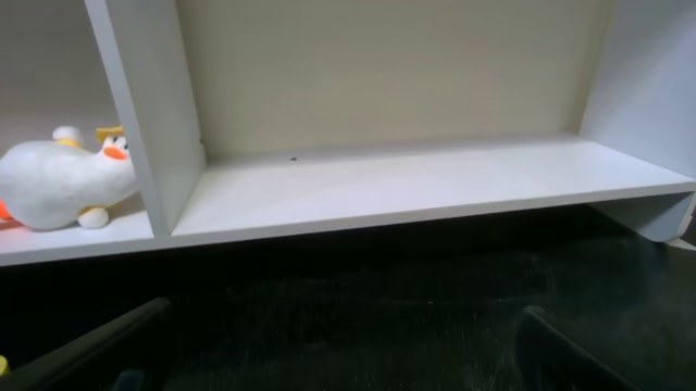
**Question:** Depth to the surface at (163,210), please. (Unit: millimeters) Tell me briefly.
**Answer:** It's roughly 290 mm from the lens.

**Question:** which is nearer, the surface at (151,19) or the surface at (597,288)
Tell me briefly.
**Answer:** The nearer one is the surface at (151,19).

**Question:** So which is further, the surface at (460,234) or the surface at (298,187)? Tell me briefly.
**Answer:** The surface at (460,234) is the more distant one.

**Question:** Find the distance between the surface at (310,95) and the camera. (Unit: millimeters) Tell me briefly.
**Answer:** 448 mm, roughly.

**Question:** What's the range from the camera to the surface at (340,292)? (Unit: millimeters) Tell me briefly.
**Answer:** I'd say 362 mm.

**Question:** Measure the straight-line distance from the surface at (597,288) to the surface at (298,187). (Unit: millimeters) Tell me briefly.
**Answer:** approx 320 mm

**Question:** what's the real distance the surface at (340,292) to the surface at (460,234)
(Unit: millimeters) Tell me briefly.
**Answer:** About 183 mm apart.

